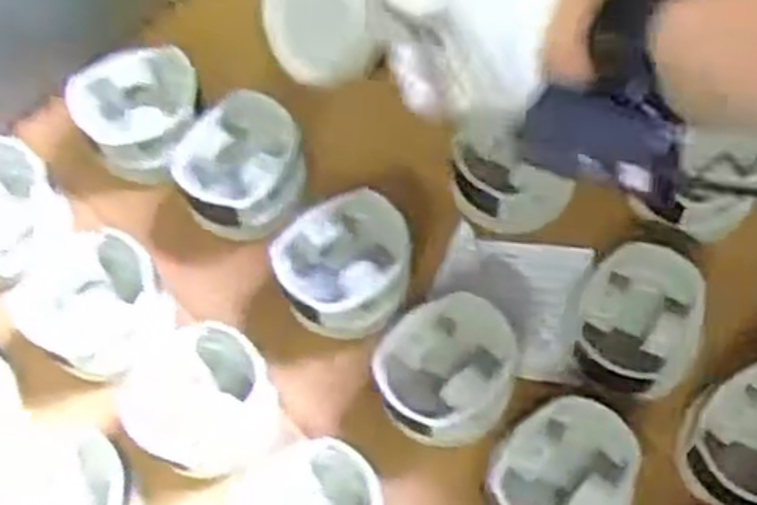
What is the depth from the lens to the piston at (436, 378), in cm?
57.7
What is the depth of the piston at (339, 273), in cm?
60.7
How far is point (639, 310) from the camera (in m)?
0.56
